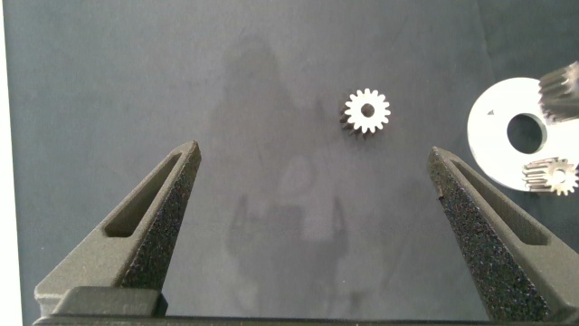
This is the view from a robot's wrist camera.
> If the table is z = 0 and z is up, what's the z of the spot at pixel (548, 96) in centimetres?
The spot at pixel (548, 96) is 3.0 centimetres above the table.
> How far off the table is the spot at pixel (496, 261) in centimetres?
Measured up from the table, the spot at pixel (496, 261) is at 25.9 centimetres.
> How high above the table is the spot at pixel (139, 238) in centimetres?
Measured up from the table, the spot at pixel (139, 238) is at 26.2 centimetres.
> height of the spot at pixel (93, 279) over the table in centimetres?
Relative to the table, the height of the spot at pixel (93, 279) is 27.1 centimetres.
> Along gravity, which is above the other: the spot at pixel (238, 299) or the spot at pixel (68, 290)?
The one that's higher is the spot at pixel (68, 290).
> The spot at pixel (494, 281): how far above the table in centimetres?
The spot at pixel (494, 281) is 25.7 centimetres above the table.
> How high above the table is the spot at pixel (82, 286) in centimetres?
The spot at pixel (82, 286) is 27.3 centimetres above the table.
